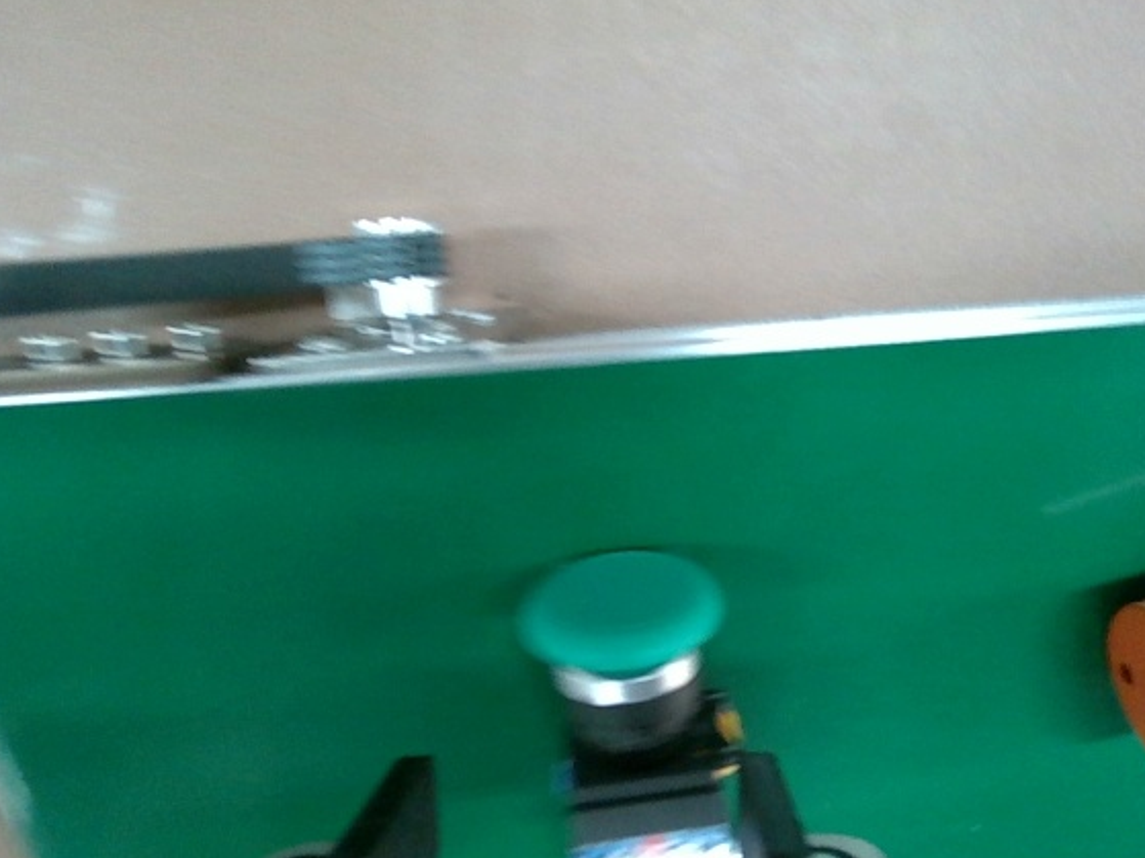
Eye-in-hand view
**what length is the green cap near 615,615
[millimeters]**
44 millimetres.

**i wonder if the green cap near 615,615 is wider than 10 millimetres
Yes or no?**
Yes.

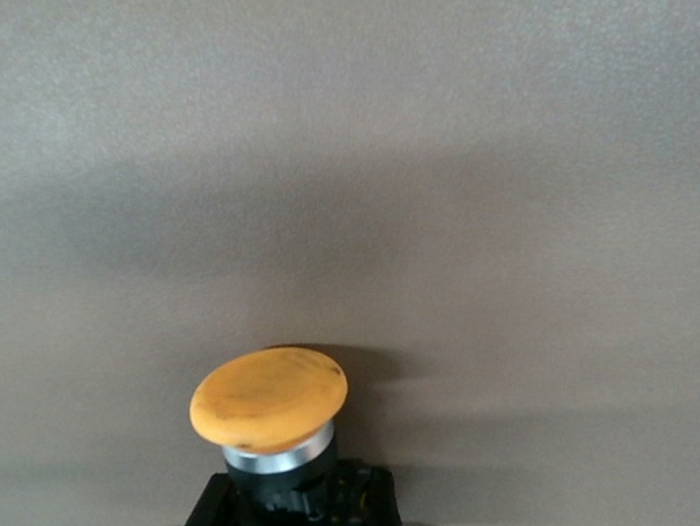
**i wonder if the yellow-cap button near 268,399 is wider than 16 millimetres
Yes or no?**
Yes.

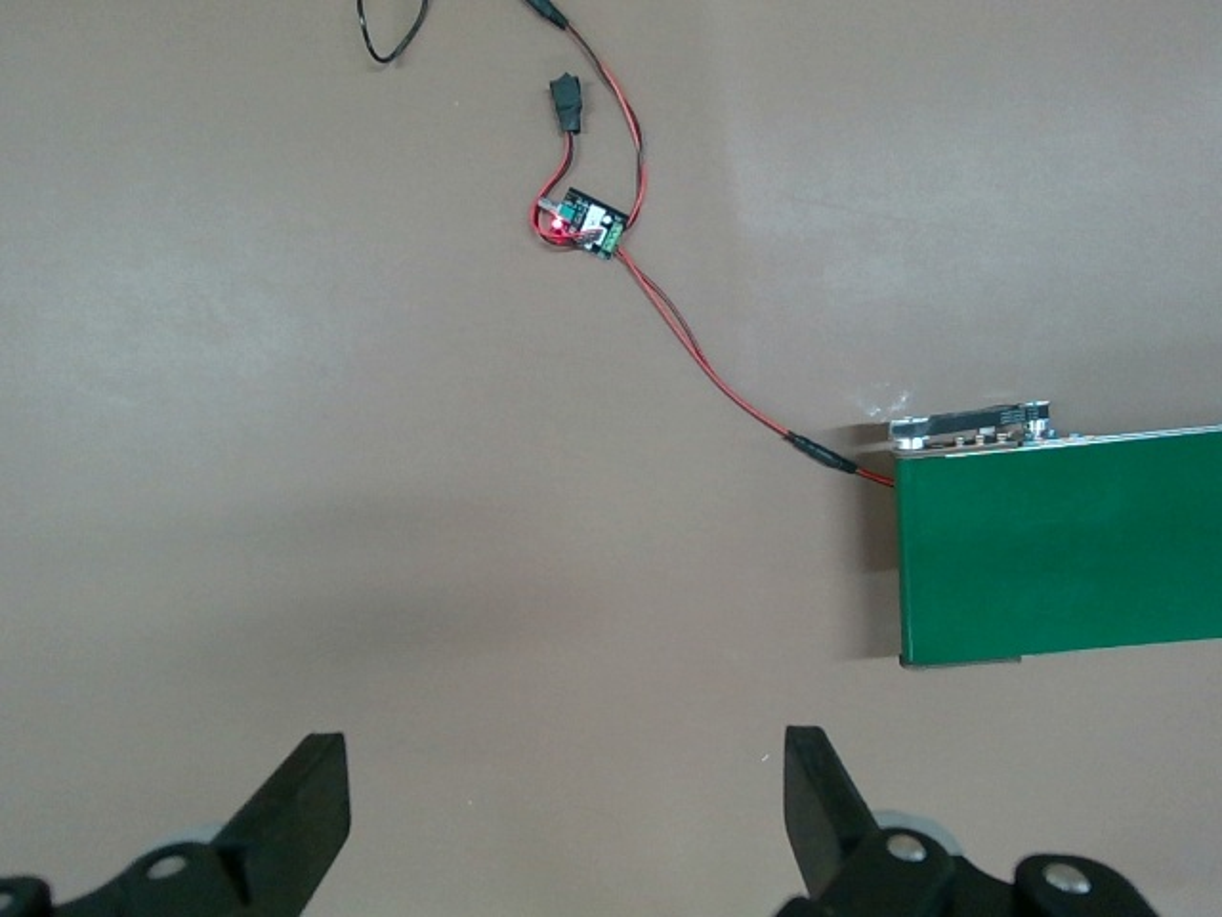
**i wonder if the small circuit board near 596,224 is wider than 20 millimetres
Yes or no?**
Yes.

